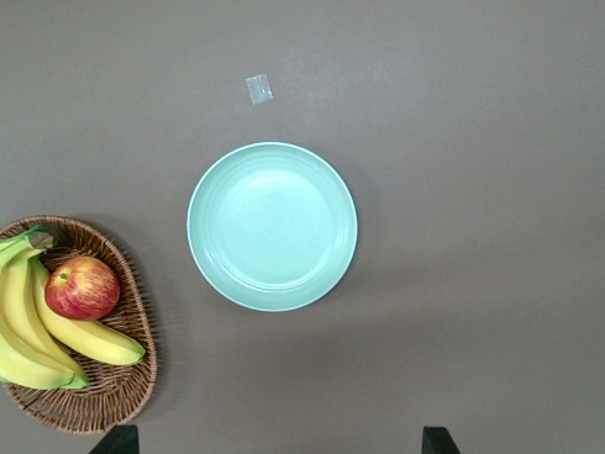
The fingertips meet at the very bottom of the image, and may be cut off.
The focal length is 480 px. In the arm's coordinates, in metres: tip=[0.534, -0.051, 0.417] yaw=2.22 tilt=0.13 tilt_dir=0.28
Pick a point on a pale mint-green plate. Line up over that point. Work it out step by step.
Pale mint-green plate: pixel (272, 210)
Going straight down, the gripper lands at: (320, 236)
Gap right in the image ≈ -0.056 m
Gap up in the image ≈ 0.032 m
Image right, in the arm's axes = (cos(yaw), sin(yaw)) = (cos(2.22), sin(2.22)) = (-0.605, 0.797)
Image up, in the arm's axes = (-sin(yaw), cos(yaw)) = (-0.797, -0.605)
Move = gap right × image right + gap up × image up = -0.056 × (-0.605, 0.797) + 0.032 × (-0.797, -0.605) = (0.008, -0.064) m
New position = tip + move = (0.534, -0.051) + (0.008, -0.064) = (0.542, -0.115) m
Distance to move = √(0.008² + (-0.064)²) = 0.064 m
Already lined up (within 0.02 m)? 0.064 ≥ 0.02, so no
